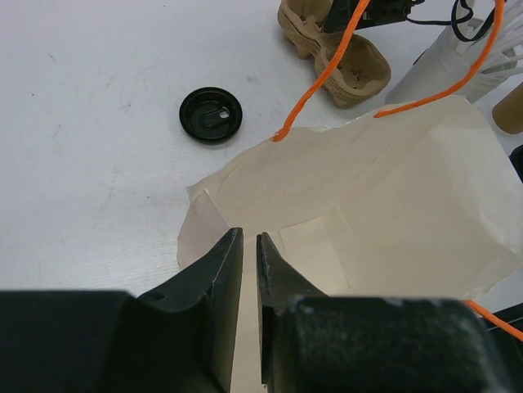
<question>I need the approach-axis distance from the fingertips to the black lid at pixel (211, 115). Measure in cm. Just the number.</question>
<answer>31.9</answer>
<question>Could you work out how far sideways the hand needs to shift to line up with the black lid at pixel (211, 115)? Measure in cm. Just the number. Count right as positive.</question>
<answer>-7.2</answer>
